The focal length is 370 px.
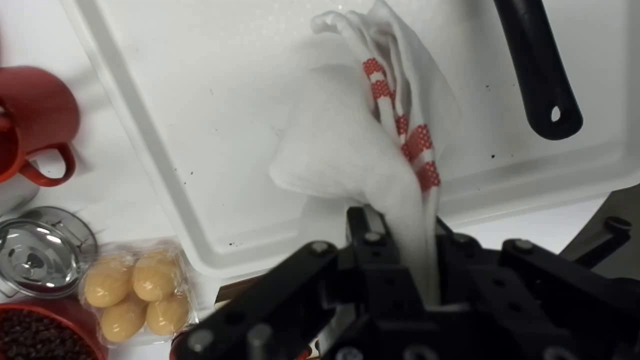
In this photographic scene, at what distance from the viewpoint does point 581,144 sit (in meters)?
0.340

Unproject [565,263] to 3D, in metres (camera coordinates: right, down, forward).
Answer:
(0.077, 0.026, 0.115)

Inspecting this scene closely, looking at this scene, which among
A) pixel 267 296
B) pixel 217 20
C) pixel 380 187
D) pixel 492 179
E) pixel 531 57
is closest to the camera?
pixel 267 296

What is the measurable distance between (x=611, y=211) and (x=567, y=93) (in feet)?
4.401

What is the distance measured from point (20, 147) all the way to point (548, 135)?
387 millimetres

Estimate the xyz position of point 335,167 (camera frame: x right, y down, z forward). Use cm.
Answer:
(0.6, -0.5, 14.8)

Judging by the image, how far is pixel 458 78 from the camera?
1.057 ft

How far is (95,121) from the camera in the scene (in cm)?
34.3

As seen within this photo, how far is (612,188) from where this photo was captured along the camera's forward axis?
0.337m

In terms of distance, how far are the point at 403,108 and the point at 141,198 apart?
309 millimetres

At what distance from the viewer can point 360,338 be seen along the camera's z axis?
0.287 ft

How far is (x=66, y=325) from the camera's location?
388 millimetres

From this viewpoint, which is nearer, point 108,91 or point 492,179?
point 108,91

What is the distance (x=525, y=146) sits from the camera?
0.344 meters

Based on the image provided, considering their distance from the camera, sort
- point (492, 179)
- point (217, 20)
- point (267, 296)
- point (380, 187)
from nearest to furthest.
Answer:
point (267, 296), point (380, 187), point (217, 20), point (492, 179)

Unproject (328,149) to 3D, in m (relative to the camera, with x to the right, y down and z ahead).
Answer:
(0.004, -0.012, 0.149)

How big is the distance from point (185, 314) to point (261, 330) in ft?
1.067

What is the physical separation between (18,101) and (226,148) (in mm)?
162

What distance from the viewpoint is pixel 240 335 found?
8.4cm

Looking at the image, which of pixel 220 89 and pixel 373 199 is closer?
pixel 373 199

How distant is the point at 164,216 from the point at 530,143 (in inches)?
14.38

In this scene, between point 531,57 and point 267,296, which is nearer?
point 267,296

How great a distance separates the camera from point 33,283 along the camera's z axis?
0.377 m
